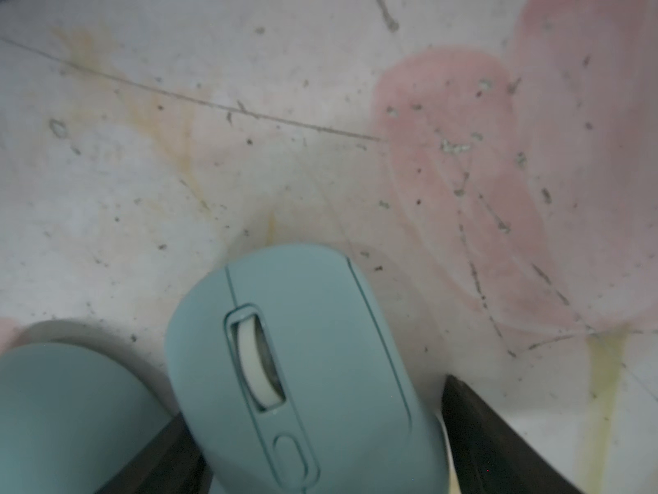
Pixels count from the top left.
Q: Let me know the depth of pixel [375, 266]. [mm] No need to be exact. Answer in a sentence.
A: The camera sees pixel [375, 266] at a depth of 87 mm.
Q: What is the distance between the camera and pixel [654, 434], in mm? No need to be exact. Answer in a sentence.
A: The scene depth at pixel [654, 434] is 101 mm.
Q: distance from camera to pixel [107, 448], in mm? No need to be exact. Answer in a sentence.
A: The distance between the lens and pixel [107, 448] is 82 mm.
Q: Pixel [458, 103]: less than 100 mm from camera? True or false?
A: true
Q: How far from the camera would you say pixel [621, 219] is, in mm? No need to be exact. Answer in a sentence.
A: The distance from the camera to pixel [621, 219] is 81 mm.
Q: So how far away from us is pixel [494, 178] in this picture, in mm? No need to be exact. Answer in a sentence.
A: Pixel [494, 178] appears at a camera distance of 79 mm.
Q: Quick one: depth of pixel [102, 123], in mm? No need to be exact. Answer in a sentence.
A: Pixel [102, 123] lies at roughly 76 mm from the camera.
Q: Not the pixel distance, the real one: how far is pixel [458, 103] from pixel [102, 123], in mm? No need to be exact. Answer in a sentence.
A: Pixel [102, 123] lies at a distance from pixel [458, 103] of about 97 mm.
